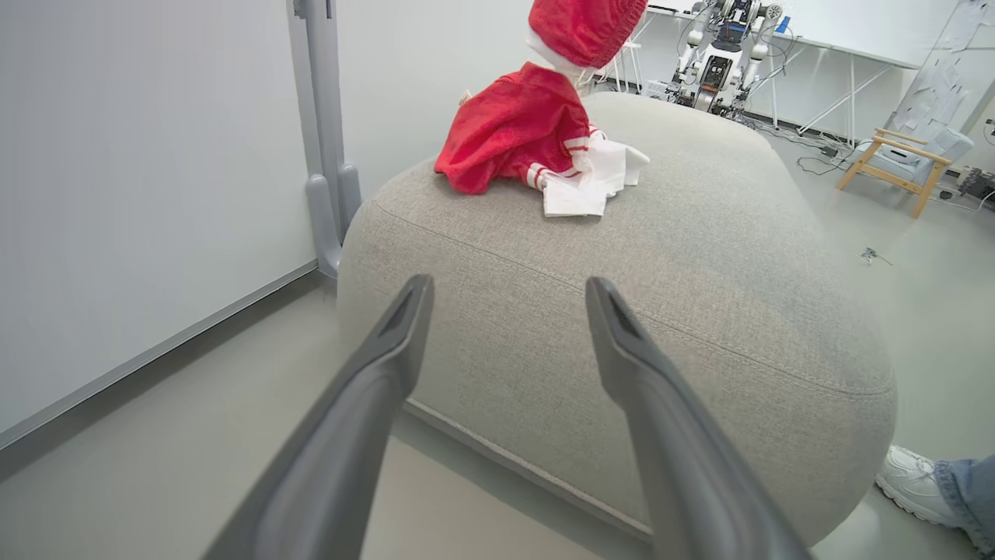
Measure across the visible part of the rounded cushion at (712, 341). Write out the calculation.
Physical size ≈ 50.2 cm
Edge pixels: (393, 178), (893, 434)
Apparent size = √((893 - 393)² + (434 - 178)²) = 562 px
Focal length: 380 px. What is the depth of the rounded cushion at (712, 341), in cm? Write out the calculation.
Distance from the camera = focal length · physical size / apparent size = 380 · 50.2 / 562 = 33.9 cm
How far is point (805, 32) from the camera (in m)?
2.65
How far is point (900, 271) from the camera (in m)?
1.33
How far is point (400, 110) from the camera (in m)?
0.75
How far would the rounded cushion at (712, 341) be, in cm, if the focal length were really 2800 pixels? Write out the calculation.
Distance from the camera = focal length · physical size / apparent size = 2800 · 50.2 / 562 = 250.1 cm
